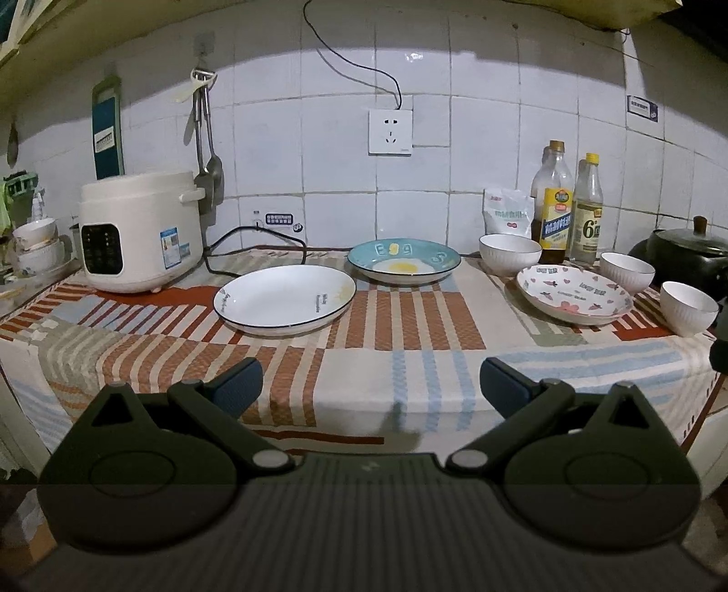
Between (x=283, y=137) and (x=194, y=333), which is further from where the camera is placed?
(x=283, y=137)

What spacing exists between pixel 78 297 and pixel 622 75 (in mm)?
1312

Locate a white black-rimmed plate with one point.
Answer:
[285, 298]

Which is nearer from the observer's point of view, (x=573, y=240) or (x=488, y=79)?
(x=488, y=79)

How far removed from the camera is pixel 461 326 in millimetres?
427

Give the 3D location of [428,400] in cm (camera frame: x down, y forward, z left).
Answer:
(11.6, 30.9, -6.0)

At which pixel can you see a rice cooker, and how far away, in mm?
[141, 229], 468 mm

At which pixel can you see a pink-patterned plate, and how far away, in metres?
(573, 296), 0.488 metres

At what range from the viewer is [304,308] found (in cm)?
48.0

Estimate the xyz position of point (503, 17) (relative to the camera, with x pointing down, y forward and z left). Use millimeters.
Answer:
(-562, 518, -293)

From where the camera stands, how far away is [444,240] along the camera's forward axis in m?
0.72

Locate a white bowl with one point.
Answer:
[687,307]

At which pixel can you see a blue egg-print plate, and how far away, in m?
[404, 261], 0.649 m

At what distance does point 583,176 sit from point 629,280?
0.28 metres

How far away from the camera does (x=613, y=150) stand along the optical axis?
1.985ft

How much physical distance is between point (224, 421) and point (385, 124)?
0.66 metres

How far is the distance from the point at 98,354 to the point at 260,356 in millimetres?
245

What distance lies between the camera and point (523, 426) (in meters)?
0.07

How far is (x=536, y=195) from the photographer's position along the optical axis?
2.131 ft

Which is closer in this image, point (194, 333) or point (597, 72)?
point (194, 333)

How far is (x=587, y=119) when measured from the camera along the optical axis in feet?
1.93

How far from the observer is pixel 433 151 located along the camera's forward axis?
649mm
